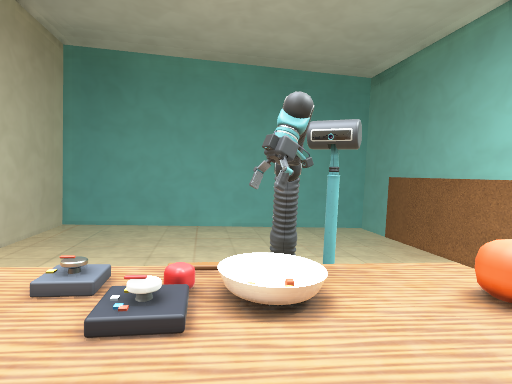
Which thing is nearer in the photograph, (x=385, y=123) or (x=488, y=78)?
(x=488, y=78)

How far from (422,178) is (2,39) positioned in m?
5.660

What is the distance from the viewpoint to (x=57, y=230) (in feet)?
15.060

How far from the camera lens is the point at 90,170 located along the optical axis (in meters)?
5.105

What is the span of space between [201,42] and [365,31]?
238.3 centimetres

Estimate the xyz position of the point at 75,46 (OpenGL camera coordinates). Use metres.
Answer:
(-2.998, 2.417, -4.941)

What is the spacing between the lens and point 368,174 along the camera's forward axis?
582.0cm

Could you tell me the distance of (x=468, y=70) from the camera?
3673 millimetres

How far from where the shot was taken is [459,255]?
3.703 meters

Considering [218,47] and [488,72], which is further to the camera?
[218,47]

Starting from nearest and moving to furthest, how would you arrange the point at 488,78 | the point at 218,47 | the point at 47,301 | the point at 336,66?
the point at 47,301 < the point at 488,78 < the point at 218,47 < the point at 336,66

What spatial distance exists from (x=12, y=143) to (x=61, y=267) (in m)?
4.057

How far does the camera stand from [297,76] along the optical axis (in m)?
5.627

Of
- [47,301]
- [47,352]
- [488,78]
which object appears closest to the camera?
[47,352]

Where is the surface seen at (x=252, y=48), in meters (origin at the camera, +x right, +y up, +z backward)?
(-0.055, 2.270, -4.706)

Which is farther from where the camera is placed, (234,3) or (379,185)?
(379,185)

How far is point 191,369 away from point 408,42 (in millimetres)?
5100

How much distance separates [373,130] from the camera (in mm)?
5698

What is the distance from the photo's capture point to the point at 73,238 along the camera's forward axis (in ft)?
13.527

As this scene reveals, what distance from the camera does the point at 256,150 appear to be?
5.582 meters

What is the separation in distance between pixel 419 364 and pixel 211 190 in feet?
17.063

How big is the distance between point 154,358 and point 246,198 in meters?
5.226

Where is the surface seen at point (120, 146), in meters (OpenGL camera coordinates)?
(-2.352, 0.790, -5.163)
